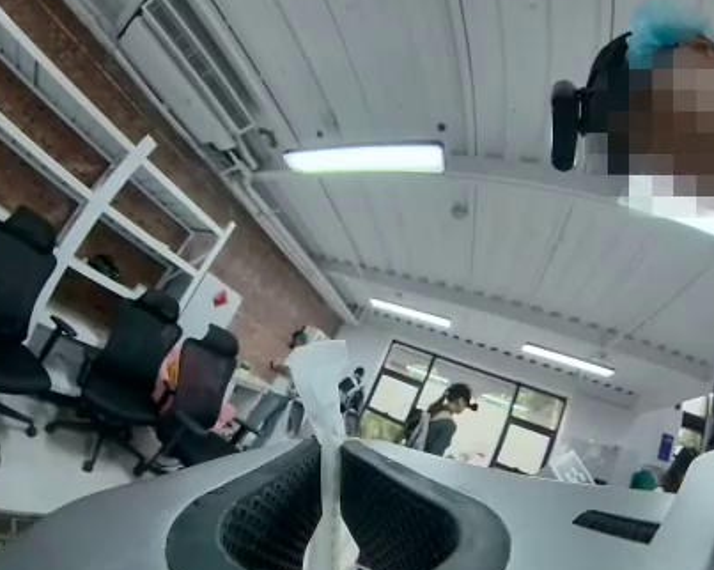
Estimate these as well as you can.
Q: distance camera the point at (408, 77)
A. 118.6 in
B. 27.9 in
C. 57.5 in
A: C
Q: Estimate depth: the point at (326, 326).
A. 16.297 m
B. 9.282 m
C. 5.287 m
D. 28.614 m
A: C
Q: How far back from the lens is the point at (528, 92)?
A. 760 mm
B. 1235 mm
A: B
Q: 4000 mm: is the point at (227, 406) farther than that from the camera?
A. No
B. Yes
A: A
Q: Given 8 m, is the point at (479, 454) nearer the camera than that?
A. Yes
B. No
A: A
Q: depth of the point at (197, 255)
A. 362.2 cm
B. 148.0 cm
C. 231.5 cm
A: C
